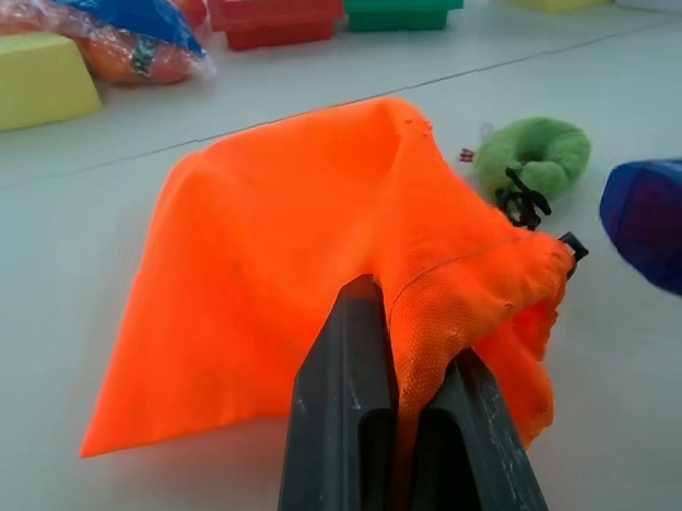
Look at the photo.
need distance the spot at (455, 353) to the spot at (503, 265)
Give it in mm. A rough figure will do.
19 mm.
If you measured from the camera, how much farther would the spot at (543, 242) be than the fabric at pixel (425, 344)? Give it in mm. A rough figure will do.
22 mm.
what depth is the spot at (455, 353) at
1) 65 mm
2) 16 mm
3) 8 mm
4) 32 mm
1) 65 mm
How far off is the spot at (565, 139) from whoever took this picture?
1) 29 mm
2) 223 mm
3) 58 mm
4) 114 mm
2) 223 mm
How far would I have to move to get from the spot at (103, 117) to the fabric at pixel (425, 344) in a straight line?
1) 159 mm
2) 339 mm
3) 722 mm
2) 339 mm
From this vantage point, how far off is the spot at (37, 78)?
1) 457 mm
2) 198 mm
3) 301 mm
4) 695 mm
3) 301 mm
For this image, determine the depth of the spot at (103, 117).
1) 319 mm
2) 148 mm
1) 319 mm
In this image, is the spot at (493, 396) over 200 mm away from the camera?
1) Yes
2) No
2) No
